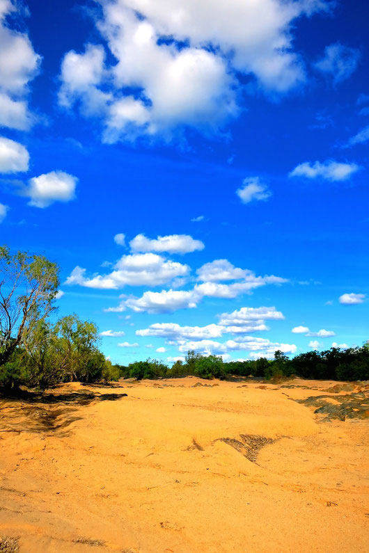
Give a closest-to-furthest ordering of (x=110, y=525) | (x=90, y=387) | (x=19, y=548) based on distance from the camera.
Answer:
(x=19, y=548) < (x=110, y=525) < (x=90, y=387)

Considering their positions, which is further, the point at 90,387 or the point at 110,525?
the point at 90,387

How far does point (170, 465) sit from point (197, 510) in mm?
2457

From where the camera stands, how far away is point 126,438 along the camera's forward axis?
10156 mm

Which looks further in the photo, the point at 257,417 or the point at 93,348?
the point at 93,348

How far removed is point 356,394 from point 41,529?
18551 mm

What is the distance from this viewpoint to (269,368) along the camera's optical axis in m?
38.3

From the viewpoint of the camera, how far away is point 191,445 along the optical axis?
952 cm

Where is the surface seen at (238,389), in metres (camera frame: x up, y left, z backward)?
(-7.33, -3.51, -22.95)

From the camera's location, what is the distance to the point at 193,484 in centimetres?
702

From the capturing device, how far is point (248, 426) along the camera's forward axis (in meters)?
11.3

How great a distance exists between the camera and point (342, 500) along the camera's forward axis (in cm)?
633

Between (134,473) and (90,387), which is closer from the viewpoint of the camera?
(134,473)

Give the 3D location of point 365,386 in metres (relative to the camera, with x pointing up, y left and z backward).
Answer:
(-7.06, -11.64, -22.66)

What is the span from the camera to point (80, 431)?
10.6m

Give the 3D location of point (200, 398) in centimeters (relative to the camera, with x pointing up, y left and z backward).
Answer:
(-618, -79, -1780)

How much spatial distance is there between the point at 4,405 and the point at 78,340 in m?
12.1

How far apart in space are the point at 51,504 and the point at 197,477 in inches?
118

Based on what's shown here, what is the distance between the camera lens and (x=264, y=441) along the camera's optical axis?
34.4 ft

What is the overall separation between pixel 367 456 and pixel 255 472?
3.59 m

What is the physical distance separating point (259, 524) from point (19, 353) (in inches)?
545

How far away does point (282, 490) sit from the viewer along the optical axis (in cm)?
676

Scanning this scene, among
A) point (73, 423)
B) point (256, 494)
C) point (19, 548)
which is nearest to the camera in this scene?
point (19, 548)
